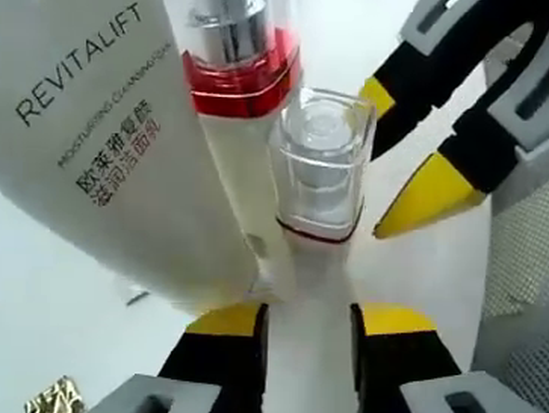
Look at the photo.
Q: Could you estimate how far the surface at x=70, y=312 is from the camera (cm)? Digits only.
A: 18.3
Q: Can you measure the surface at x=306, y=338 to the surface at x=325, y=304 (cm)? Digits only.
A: 2.2
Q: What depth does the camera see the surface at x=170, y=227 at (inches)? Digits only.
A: 3.0
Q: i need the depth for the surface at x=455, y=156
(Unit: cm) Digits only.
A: 9.7
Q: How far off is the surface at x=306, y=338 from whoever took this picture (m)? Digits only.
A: 0.167
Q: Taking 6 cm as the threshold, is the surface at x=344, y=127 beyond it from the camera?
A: Yes.
